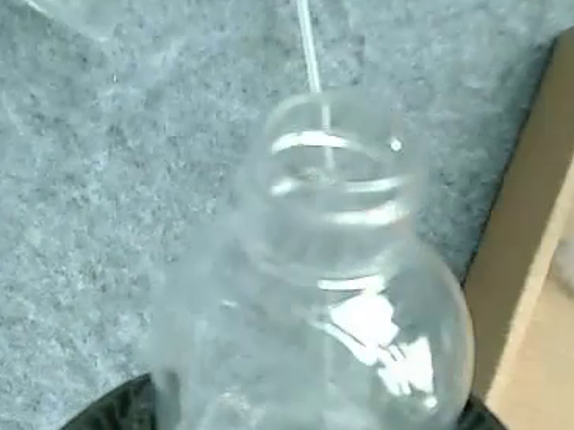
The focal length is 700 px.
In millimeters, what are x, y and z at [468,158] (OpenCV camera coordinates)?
(61, -19, 240)

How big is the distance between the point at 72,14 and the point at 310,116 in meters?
0.08

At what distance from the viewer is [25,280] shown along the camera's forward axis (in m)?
0.22

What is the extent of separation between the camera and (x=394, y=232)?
0.725ft

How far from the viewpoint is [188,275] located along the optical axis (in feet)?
0.74

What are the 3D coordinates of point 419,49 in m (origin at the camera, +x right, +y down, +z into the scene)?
(0.043, -0.053, 0.235)

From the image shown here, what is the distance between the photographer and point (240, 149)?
22.8cm

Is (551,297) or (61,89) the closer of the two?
(61,89)

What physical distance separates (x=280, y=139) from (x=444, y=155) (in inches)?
2.21

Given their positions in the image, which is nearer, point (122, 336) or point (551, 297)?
point (122, 336)

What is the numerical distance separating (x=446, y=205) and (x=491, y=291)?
35mm

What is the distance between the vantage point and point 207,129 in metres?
0.23

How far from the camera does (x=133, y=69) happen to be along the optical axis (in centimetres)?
22.0

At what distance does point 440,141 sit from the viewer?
0.24 meters

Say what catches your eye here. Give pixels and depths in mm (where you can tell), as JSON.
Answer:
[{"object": "uncapped clear bottle", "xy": [312, 341]}, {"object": "cardboard box", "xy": [520, 238], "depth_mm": 214}]

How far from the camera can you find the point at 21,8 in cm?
21.4

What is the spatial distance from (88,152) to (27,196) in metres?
0.02
